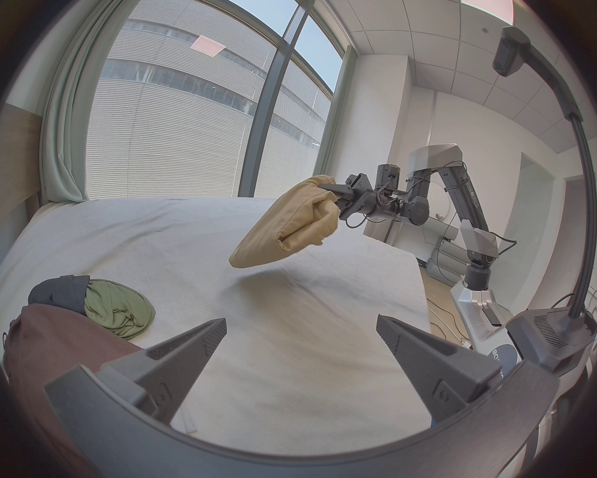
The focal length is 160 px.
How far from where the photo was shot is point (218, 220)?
69.4 cm

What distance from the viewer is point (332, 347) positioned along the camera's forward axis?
0.854 feet

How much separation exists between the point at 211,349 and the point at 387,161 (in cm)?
223.8

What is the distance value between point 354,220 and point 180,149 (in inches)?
75.84

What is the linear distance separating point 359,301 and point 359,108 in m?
2.373

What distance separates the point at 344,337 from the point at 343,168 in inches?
83.13

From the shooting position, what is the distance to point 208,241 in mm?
495

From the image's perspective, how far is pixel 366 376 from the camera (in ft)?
0.682

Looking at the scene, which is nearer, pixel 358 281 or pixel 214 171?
pixel 358 281

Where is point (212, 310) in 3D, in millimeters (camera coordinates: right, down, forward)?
(-160, 133, 264)

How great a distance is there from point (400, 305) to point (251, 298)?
1.442 ft

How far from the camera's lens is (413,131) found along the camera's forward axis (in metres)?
1.902

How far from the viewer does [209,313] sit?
256 millimetres

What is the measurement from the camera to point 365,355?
0.820 feet

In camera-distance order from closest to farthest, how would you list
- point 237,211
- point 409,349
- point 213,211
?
point 409,349, point 213,211, point 237,211

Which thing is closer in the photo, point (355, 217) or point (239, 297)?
point (239, 297)

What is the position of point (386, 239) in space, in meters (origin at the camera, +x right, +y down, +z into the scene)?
(1.423, 0.000, 2.424)

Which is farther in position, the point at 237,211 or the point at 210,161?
the point at 210,161

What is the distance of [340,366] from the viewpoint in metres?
0.224

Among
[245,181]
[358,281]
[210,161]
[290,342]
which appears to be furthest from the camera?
[245,181]

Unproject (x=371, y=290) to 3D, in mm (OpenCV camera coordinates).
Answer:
(233, 162, 474)

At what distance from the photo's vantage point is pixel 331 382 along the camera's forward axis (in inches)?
7.62

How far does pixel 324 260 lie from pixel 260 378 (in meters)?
0.454
